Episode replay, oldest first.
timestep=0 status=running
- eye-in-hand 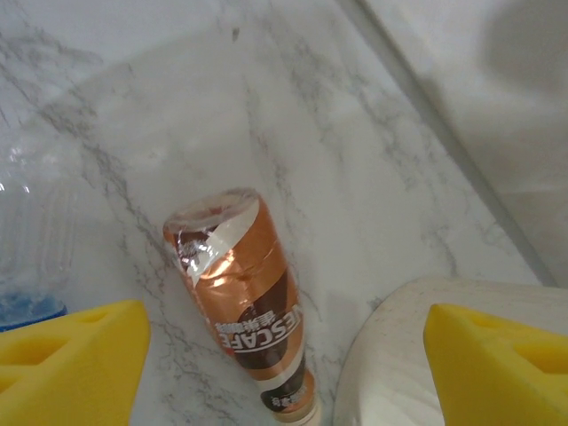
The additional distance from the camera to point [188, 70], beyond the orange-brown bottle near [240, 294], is 48 millimetres.
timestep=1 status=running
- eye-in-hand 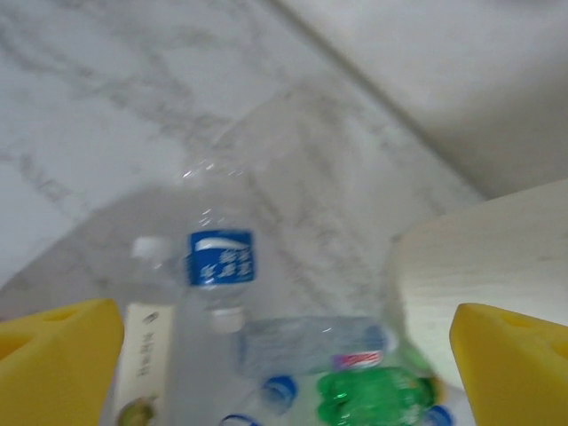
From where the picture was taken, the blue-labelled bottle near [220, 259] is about 291 millimetres away.
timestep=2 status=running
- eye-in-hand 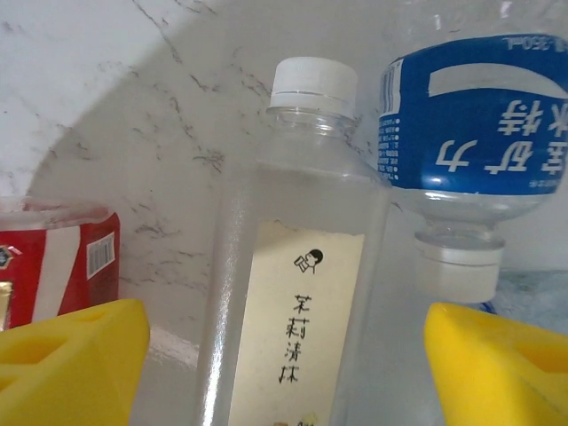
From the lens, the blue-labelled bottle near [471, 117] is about 105 millimetres away.
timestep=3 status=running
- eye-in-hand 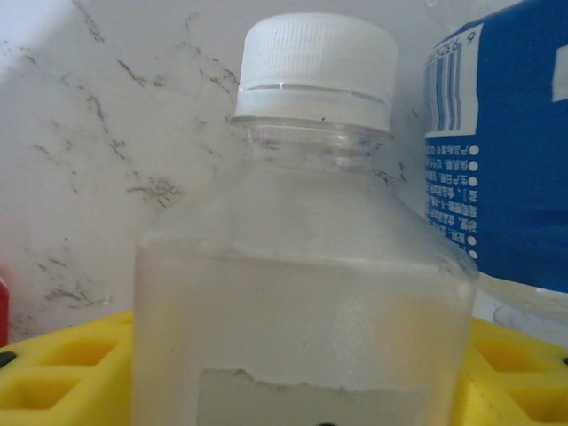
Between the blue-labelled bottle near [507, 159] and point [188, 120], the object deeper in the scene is point [188, 120].
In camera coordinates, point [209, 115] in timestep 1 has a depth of 381 millimetres.
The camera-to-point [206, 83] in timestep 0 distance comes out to 225 millimetres.
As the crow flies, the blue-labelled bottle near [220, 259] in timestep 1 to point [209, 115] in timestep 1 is 174 millimetres.
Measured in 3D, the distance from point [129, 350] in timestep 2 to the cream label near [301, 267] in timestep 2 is 51 millimetres.
